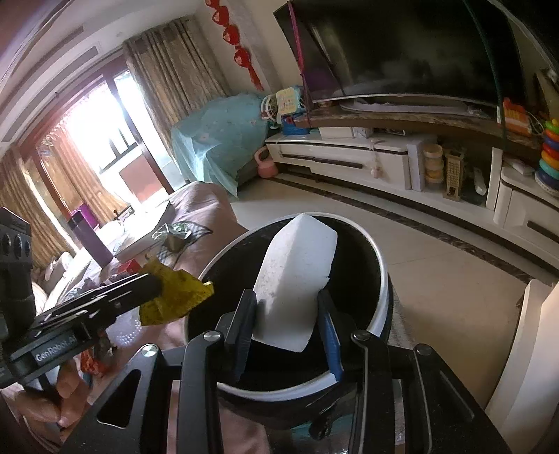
The 3D distance between the floor located at (436, 272) and the white foam block located at (297, 272) comes to 29.1 inches.
In the comparison between the spot at pixel (180, 118) and the spot at pixel (115, 125), the closer to the camera is the spot at pixel (180, 118).
Measured from the camera, the floor located at (436, 272) is 24.3 inches away.
Given the white foam block located at (297, 272) and the spot at pixel (425, 332), the farther one from the lens is the spot at pixel (425, 332).
From the camera, the spot at pixel (259, 136) is more distant than the spot at pixel (232, 332) by 58.9 inches.
The camera is separated from the spot at pixel (227, 100) by 64.9 inches.
A straight line from the spot at pixel (259, 136) to the spot at pixel (180, 118) would be 47.5 inches long.
